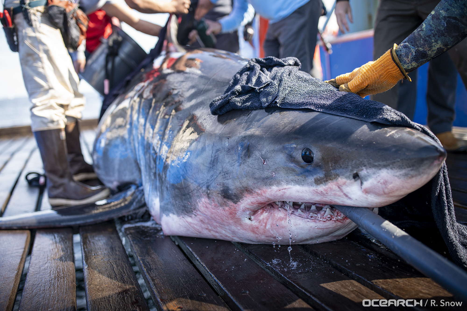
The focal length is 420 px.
1. I'd like the distance from the camera to the white work pant.
1) 0.9 m
2) 1.8 m
2) 1.8 m
2. Estimate the camera's range to the black bucket.
1) 2.3 m
2) 4.1 m
1) 2.3 m
3. What distance is the brown leather boot at pixel x=62, y=172 from the camera at?
1) 1.2 m
2) 3.0 m
3) 1.9 m
3) 1.9 m
4. what depth is the spot at x=274, y=162 at
1) 2.4 m
2) 1.6 m
3) 0.7 m
4) 1.1 m
4) 1.1 m
5. Tell me the distance from the viewpoint to the orange work glove.
1) 1.9 m
2) 0.8 m
3) 1.2 m
3) 1.2 m
6. distance from camera to the spot at x=33, y=51?
1) 3.1 m
2) 5.5 m
3) 1.0 m
4) 1.8 m
4) 1.8 m
7. distance the white work pant at pixel x=47, y=72 and the brown leather boot at pixel x=62, y=172
1) 0.4 m
2) 0.2 m
3) 0.3 m
4) 0.1 m
1) 0.4 m
8. Camera-to-spot at x=108, y=188 range?
1) 2.0 m
2) 5.5 m
3) 3.9 m
4) 2.8 m
1) 2.0 m
